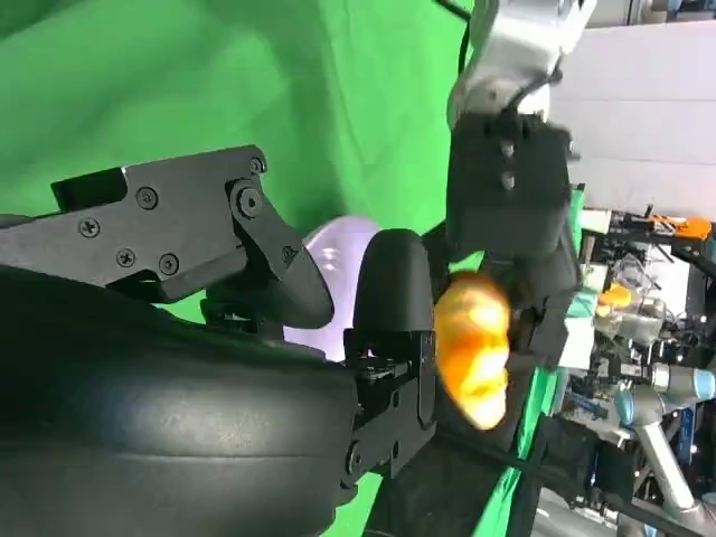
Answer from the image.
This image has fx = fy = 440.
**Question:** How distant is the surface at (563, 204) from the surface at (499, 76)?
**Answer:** about 80 millimetres

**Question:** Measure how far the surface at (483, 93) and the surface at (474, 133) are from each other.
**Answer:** about 31 millimetres

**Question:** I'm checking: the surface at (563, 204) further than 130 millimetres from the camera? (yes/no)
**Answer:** yes

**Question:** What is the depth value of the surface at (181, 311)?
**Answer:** about 226 millimetres

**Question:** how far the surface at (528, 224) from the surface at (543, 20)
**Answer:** about 101 millimetres

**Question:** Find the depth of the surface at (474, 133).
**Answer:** about 215 millimetres

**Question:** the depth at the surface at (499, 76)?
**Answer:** about 226 millimetres

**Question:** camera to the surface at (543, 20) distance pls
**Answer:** about 209 millimetres

